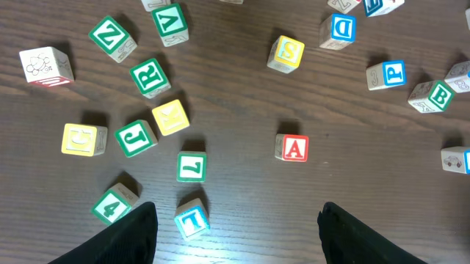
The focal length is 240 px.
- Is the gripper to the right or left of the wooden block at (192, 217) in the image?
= right
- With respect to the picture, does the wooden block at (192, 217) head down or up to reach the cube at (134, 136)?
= up
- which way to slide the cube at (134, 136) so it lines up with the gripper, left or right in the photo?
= right
